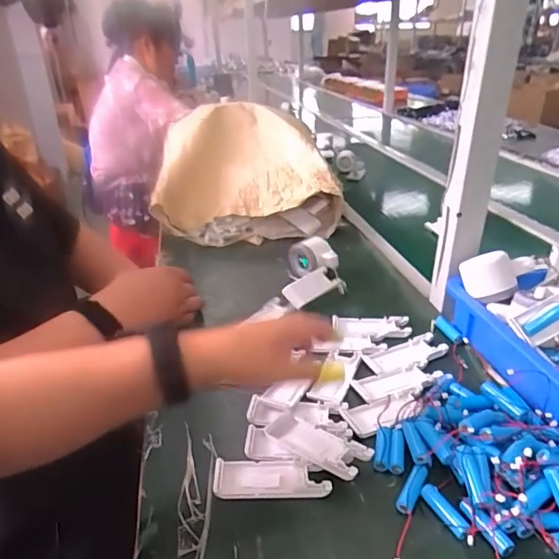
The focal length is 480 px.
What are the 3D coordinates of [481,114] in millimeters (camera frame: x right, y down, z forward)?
(228, -186, 559)

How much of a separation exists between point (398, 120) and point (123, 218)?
1284 mm

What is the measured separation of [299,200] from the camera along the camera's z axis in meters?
0.941

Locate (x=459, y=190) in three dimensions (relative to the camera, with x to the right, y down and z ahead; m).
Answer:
(0.222, -0.109, 0.606)

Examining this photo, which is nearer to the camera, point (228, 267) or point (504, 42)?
point (504, 42)

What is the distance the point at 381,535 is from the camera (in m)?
0.391

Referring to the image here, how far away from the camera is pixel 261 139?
114.4 centimetres

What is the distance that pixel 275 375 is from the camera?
0.406 m

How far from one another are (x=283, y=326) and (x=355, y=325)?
0.274 meters

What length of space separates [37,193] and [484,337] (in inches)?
27.54

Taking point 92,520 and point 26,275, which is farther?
point 26,275

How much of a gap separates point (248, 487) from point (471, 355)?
322 mm

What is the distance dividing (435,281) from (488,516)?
37.0 cm

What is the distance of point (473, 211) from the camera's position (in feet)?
1.993

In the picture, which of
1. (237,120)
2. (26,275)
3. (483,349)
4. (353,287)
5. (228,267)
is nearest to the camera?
(483,349)

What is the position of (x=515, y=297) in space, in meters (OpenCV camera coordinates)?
(0.275, 0.022, 0.565)

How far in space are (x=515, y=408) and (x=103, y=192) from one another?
1650mm

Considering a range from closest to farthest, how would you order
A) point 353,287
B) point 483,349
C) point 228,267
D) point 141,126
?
point 483,349
point 353,287
point 228,267
point 141,126

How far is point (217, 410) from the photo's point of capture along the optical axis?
1.762ft

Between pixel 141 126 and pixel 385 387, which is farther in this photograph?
pixel 141 126

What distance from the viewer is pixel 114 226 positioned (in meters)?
1.813

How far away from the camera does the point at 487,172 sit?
1.919ft

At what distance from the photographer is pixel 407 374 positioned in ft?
1.883
